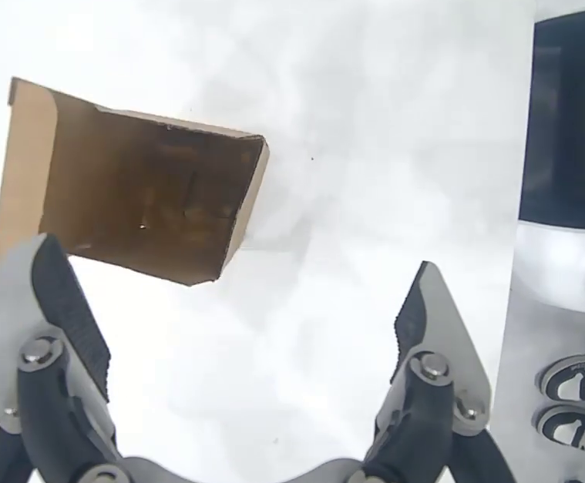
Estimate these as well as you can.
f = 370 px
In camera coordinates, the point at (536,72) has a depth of 603 mm.
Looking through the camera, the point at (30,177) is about 119 mm away.
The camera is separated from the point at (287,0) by 255 mm.
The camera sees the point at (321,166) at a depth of 281 mm.
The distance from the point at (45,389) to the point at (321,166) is 242 mm.
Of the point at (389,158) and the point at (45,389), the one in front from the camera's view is the point at (45,389).
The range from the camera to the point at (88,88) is 260 mm.
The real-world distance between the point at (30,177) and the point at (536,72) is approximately 711 mm.
